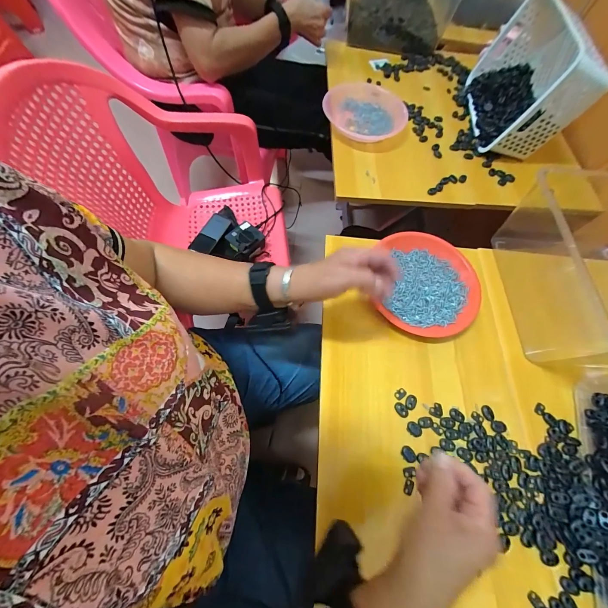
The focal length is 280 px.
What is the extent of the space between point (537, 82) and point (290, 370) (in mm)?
842

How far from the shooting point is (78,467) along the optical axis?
6.72 inches

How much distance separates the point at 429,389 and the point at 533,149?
1.959 feet

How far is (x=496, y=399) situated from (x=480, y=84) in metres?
0.78

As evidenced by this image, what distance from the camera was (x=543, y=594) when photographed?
1.079ft

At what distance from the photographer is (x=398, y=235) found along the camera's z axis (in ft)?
1.66

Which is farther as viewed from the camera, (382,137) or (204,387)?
(382,137)

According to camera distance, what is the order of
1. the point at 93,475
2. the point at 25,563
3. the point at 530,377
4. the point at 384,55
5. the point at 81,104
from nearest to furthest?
the point at 25,563 < the point at 93,475 < the point at 530,377 < the point at 81,104 < the point at 384,55

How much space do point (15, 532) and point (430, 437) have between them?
41.5 centimetres

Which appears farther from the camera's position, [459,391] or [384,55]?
[384,55]

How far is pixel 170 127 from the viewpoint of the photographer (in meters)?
0.63

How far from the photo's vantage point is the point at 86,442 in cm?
17.6

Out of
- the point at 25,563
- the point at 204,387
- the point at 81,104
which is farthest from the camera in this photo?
the point at 81,104

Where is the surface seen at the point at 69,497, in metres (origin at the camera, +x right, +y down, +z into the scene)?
(-0.138, 0.114, 0.163)

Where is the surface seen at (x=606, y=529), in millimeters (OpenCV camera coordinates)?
(371, 276, 339)

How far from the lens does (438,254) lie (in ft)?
1.65

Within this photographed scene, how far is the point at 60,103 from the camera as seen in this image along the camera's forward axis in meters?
0.47

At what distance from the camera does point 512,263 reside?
53.6 cm

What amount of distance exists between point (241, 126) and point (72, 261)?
580 millimetres

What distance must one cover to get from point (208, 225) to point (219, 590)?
0.67 m

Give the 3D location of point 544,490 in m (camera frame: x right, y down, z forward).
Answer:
(0.323, 0.250, 0.371)

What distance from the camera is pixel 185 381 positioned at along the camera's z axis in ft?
0.84

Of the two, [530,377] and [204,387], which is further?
[530,377]
